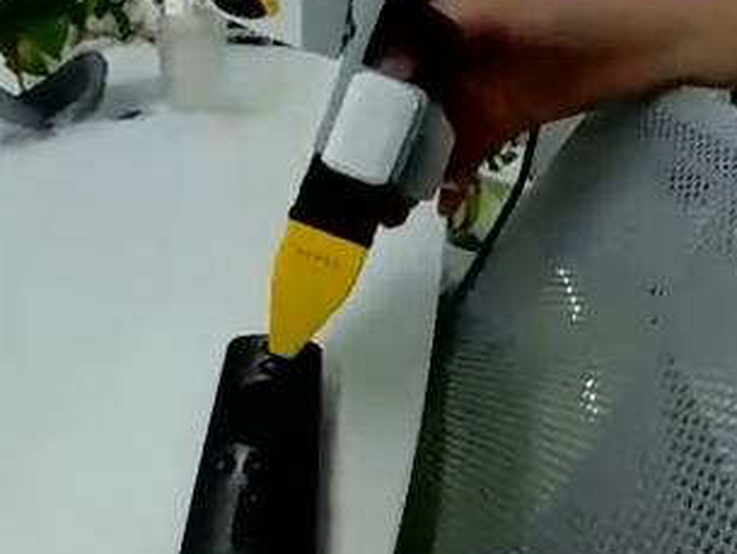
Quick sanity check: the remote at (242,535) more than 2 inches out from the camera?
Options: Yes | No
Yes

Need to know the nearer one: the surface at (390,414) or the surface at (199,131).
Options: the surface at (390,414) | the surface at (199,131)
the surface at (390,414)

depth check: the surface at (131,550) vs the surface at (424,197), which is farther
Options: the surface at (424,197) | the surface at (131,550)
the surface at (424,197)

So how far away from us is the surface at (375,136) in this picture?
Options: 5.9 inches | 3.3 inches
5.9 inches

